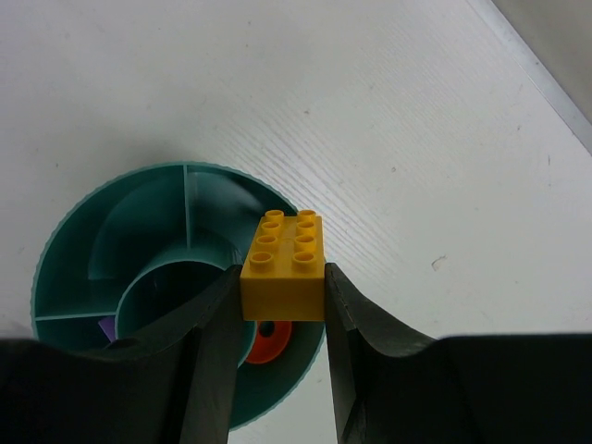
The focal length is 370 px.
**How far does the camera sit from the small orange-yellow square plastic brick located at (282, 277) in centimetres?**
Approximately 13.2 cm.

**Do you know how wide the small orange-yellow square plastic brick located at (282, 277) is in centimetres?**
Close to 3.0 cm.

